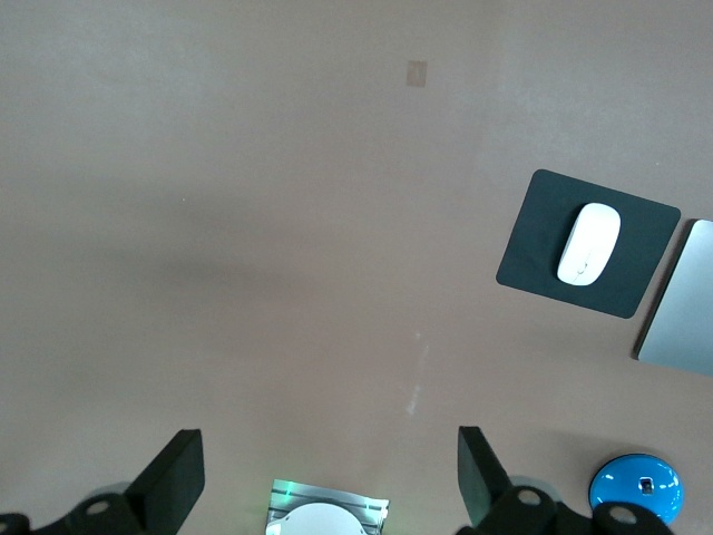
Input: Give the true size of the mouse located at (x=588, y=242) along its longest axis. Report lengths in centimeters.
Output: 11.0 cm
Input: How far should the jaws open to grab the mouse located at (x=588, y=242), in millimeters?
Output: 60 mm
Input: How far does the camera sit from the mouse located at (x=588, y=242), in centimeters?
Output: 55.2 cm
